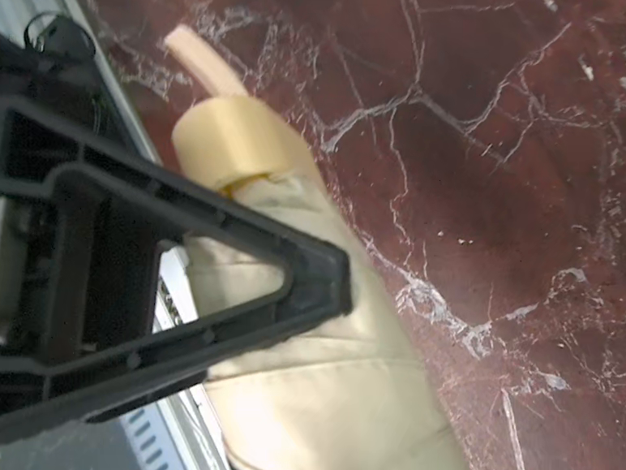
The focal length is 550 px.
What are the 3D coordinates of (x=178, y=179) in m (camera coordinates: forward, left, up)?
(0.143, 0.031, 0.013)

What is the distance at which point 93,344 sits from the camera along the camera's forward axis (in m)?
0.154

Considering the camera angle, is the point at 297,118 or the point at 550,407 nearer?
the point at 550,407

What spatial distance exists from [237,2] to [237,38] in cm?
2.9

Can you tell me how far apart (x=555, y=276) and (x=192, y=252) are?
9.80 inches

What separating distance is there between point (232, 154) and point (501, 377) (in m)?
0.255

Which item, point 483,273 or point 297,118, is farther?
point 297,118

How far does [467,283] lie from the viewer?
0.352 meters

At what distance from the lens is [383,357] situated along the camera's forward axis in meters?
0.134

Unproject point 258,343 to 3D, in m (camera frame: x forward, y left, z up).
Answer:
(0.131, 0.011, -0.023)

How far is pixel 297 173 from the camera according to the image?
0.505ft

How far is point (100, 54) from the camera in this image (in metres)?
0.533

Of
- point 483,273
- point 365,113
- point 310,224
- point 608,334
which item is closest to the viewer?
point 310,224

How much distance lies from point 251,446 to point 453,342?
24.8 cm

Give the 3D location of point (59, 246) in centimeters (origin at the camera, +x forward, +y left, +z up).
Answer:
(14.0, 5.6, -0.2)

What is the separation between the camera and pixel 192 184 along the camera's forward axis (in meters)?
0.142

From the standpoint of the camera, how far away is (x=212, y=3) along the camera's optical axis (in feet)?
1.567

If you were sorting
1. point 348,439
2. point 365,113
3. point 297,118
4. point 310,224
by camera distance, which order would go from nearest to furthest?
point 348,439 < point 310,224 < point 365,113 < point 297,118

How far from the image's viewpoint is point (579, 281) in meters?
0.316

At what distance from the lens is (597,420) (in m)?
0.305

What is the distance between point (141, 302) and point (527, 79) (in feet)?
0.930

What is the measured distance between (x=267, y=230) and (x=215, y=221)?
14 millimetres

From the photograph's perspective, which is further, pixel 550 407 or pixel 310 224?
pixel 550 407
